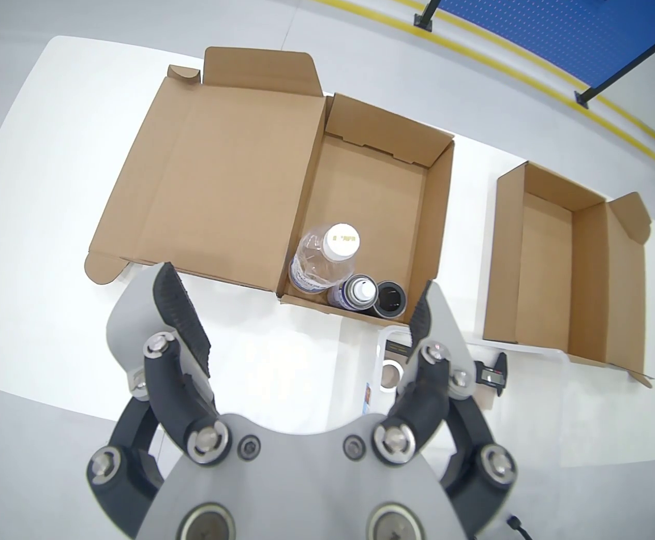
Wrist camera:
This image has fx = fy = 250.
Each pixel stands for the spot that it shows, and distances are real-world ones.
The estimated distance from the spot at [469, 47] to the spot at [281, 108] is 223 cm.
From the viewpoint of this photo, the spot at [91, 380] is 30 cm away.
Of the spot at [363, 134] and the spot at [469, 47], the camera is farther from the spot at [469, 47].
Seen from the camera, the spot at [355, 336] lies at a depth of 39 cm.
Comparing the spot at [281, 108] with the spot at [447, 279], the object at greater depth is the spot at [447, 279].
Measured point to point, the spot at [82, 71] and the spot at [91, 380] are 51 cm apart.
